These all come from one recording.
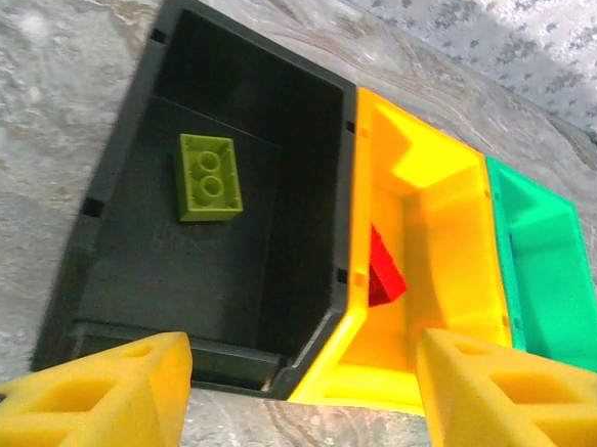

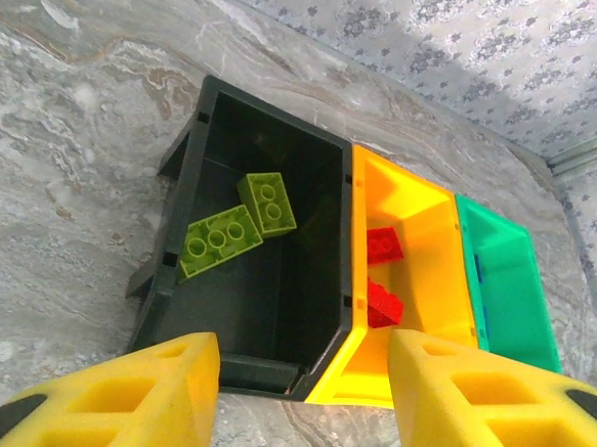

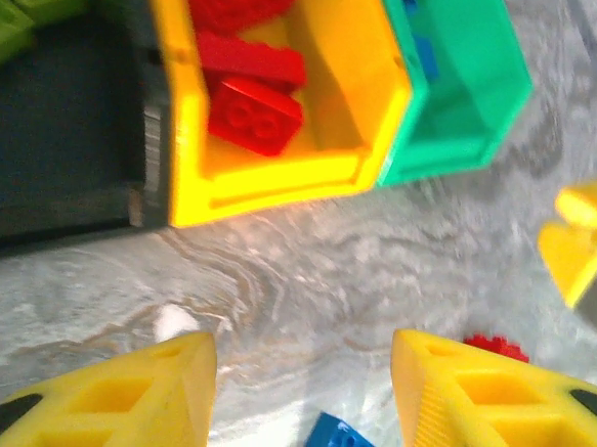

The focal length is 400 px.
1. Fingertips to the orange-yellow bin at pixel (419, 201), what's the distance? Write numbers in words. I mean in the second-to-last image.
Twenty-nine centimetres.
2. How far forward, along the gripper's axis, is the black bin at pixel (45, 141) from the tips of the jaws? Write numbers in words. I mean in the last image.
Eleven centimetres.
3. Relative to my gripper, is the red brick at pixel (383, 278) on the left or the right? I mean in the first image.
Right.
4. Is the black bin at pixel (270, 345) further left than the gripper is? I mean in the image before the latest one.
Yes.
